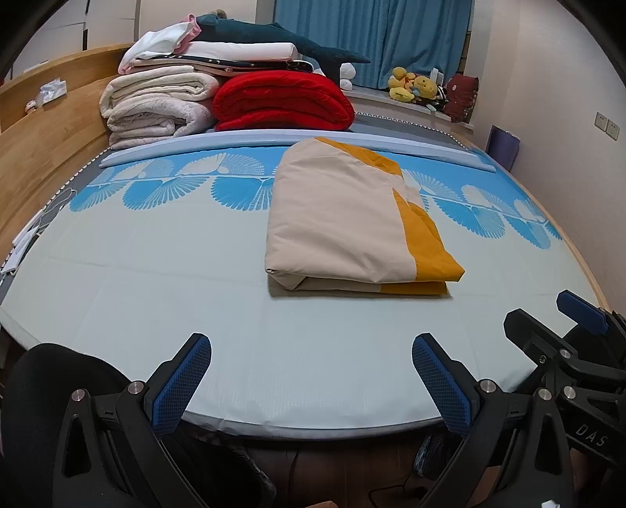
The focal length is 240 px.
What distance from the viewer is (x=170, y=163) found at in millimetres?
645

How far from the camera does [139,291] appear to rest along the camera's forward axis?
0.318m

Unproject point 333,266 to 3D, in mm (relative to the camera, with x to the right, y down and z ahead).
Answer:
(29, 1, 319)

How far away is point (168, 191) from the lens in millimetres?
521

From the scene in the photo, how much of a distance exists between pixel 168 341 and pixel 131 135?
101.5 cm

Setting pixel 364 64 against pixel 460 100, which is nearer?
pixel 460 100

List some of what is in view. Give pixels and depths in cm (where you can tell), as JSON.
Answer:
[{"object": "dark plush shark", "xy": [274, 39]}, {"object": "wooden headboard", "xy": [47, 149]}, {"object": "pale blue bed cover", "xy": [157, 297], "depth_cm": 31.5}, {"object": "red quilt", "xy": [282, 102], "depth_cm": 76.1}]

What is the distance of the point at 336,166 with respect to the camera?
0.456 meters

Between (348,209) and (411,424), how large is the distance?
0.322 meters

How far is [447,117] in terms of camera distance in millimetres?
1176

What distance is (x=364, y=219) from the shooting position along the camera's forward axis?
1.195ft

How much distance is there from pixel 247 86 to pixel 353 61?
49.7 cm

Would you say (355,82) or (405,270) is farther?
(355,82)

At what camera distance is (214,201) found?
1.624ft

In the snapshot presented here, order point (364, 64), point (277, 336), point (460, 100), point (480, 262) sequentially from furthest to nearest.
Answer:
1. point (364, 64)
2. point (460, 100)
3. point (480, 262)
4. point (277, 336)

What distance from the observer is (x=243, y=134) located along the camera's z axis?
2.494ft

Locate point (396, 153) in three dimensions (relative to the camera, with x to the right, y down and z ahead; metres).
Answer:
(0.326, -0.428, 0.816)

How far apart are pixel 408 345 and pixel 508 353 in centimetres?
19.9
